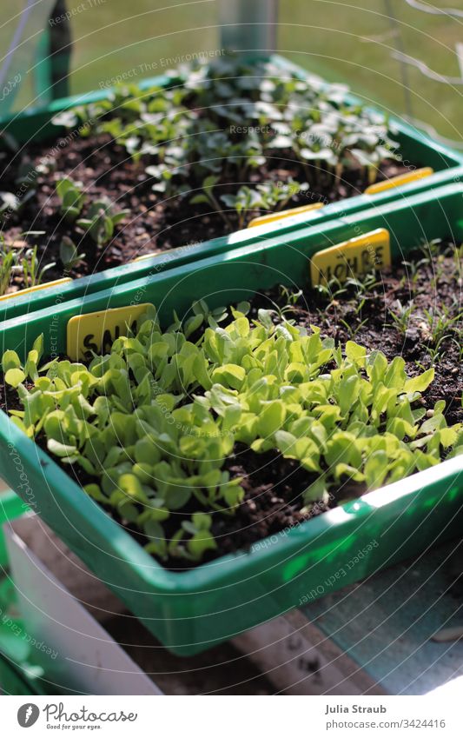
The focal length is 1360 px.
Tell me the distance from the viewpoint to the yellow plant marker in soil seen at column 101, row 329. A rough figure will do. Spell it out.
seventy-three centimetres
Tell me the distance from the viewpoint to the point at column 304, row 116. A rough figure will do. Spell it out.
ninety centimetres
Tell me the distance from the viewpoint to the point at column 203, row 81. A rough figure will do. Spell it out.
ninety-five centimetres
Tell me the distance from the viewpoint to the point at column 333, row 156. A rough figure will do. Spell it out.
eighty-six centimetres
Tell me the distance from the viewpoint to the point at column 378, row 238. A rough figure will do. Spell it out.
eighty centimetres
